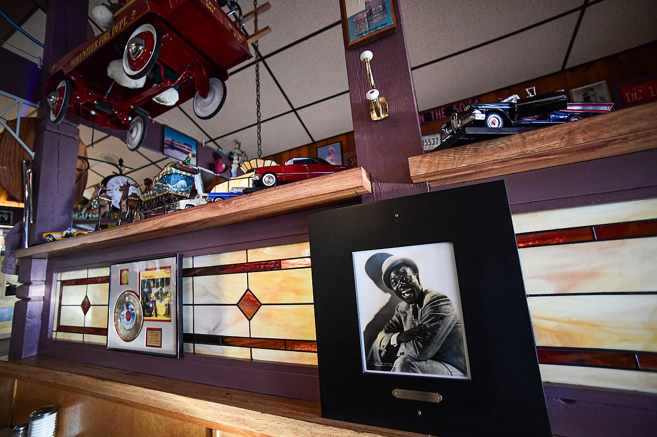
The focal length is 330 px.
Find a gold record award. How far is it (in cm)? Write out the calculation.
Pixel: (128, 316)
Edges: (128, 291), (128, 340)
Apparent size = 340 - 291 = 49 px
True size ~ 17.3 cm
Depth = focal length * true size / apparent size = 330 * 17.3 / 49 = 116.5 cm
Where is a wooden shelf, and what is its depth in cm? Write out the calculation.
Pixel: (220, 215)
Edges: (18, 256), (370, 183)
Apparent size = sqrt((370 - 18)**2 + (256 - 183)**2) = 359 px
True size ~ 92.5 cm
Depth = focal length * true size / apparent size = 330 * 92.5 / 359 = 85.0 cm
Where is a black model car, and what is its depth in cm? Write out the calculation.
Pixel: (521, 112)
Edges: (443, 123), (611, 103)
Apparent size = sqrt((611 - 443)**2 + (123 - 103)**2) = 169 px
True size ~ 34.3 cm
Depth = focal length * true size / apparent size = 330 * 34.3 / 169 = 67.0 cm
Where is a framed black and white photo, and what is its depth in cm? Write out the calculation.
Pixel: (427, 317)
Edges: (372, 203), (486, 435)
Apparent size = sqrt((486 - 372)**2 + (435 - 203)**2) = 258 px
True size ~ 49.8 cm
Depth = focal length * true size / apparent size = 330 * 49.8 / 258 = 63.7 cm
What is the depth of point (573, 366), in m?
0.645
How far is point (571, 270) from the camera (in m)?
0.661
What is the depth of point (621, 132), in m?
0.571
